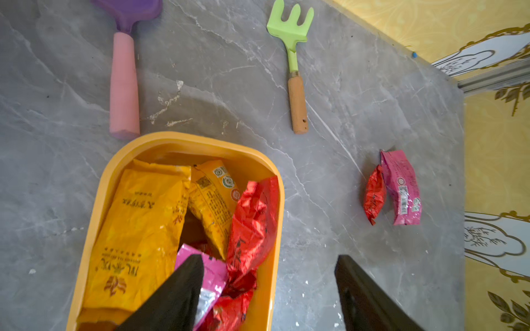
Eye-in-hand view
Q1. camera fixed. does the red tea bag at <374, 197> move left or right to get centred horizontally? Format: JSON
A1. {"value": "left"}

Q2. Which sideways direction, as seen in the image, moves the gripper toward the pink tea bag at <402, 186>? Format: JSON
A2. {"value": "right"}

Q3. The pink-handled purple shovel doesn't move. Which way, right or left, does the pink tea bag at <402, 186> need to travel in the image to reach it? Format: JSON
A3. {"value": "left"}

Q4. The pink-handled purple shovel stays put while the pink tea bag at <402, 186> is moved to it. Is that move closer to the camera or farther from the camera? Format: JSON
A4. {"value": "closer"}

